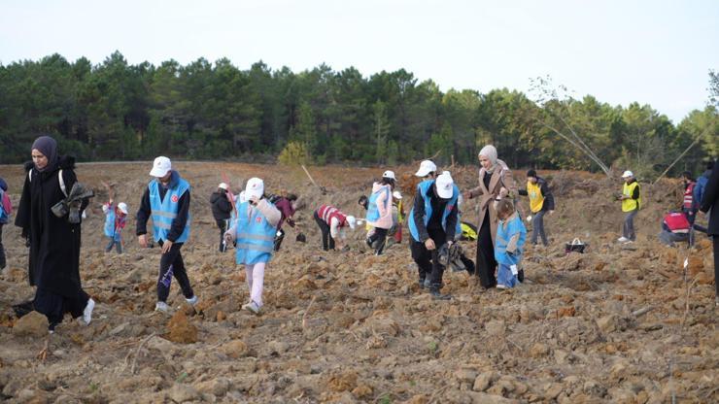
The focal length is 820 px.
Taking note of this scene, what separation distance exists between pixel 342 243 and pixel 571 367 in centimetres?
1153

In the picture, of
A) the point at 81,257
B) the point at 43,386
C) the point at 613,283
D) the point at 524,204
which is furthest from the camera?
the point at 524,204

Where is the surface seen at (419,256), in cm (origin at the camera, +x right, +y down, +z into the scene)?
(69, 63, 936)

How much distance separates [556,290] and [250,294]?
3490mm

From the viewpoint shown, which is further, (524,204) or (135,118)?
(135,118)

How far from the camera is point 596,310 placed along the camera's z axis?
8.21m

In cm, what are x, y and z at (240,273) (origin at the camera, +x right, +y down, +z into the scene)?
(-166, 100, 1141)

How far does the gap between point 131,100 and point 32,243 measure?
42696 millimetres

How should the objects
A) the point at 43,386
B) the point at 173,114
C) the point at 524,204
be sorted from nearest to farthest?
the point at 43,386 < the point at 524,204 < the point at 173,114

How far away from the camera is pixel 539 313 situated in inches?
321

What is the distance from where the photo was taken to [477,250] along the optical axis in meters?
9.55

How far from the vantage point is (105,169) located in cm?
3306

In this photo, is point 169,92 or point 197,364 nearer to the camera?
point 197,364

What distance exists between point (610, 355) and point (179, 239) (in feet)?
13.8

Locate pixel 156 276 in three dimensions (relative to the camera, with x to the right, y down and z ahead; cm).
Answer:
(-286, 105, 1152)

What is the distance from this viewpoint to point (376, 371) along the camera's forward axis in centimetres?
603

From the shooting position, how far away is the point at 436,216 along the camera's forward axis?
9086 mm

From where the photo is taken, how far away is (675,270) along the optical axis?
35.9ft

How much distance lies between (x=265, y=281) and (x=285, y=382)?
5.43 metres

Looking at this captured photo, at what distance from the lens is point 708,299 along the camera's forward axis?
8664 millimetres

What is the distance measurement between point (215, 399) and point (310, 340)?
7.15ft

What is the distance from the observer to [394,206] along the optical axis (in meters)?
15.8

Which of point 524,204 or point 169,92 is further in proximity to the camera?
point 169,92
